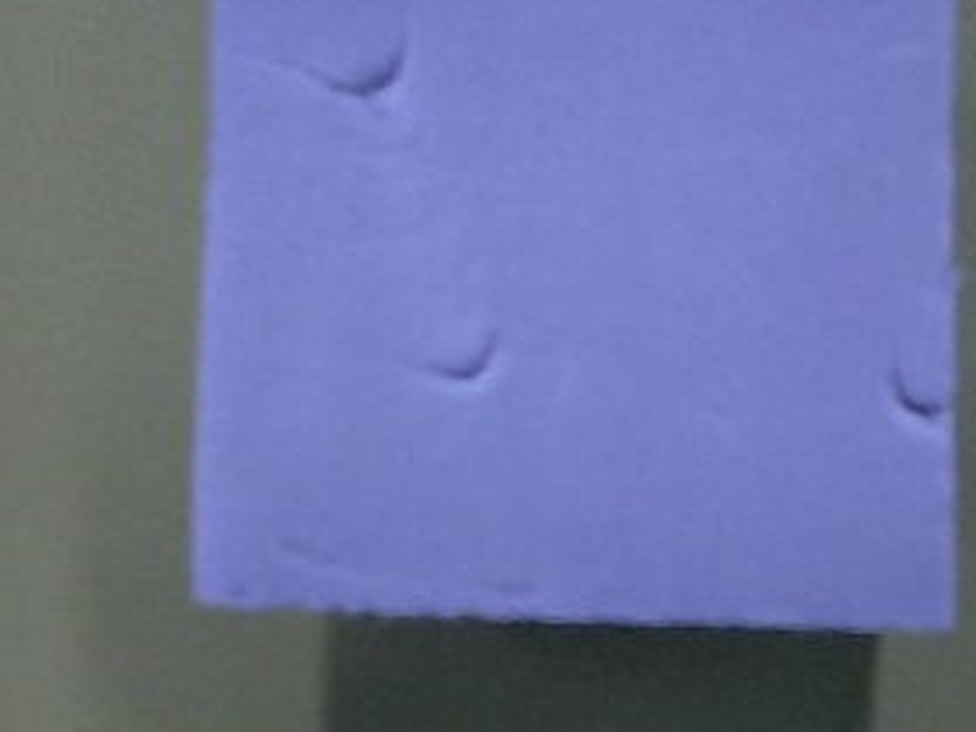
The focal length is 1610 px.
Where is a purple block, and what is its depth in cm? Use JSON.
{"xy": [582, 176], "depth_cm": 13.0}
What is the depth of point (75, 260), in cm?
19.3
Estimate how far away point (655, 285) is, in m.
0.13
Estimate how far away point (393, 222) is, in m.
0.13
